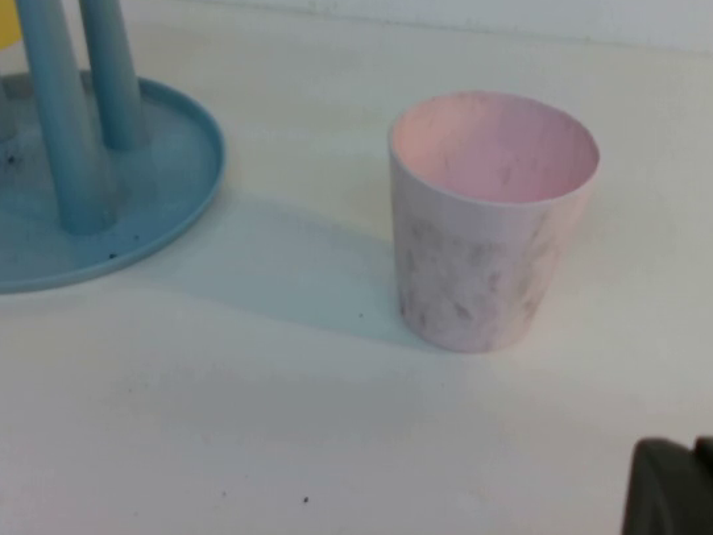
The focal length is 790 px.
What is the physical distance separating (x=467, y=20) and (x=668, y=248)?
0.253 m

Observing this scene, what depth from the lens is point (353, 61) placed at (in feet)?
1.784

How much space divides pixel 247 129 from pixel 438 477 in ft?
0.858

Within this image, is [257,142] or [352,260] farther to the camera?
[257,142]

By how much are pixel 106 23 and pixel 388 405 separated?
0.256 meters

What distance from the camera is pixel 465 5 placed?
1.851 ft

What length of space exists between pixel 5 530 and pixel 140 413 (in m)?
0.062

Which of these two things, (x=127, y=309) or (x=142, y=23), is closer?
(x=127, y=309)

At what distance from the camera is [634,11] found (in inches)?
21.46

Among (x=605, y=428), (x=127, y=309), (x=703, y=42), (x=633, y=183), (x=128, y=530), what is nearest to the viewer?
(x=128, y=530)

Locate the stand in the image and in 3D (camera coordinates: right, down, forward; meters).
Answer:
(149, 200), at (-0.108, -0.035, 0.417)

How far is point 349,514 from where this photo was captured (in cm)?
27.9

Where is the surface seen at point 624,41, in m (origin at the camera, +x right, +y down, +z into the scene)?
(0.187, -0.158, 0.561)

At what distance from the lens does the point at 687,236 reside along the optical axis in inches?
15.97

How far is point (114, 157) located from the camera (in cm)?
44.8

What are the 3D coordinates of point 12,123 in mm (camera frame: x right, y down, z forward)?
(-199, -83, 466)

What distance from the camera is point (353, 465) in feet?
0.968

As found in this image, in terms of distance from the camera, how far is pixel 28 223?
0.402 m
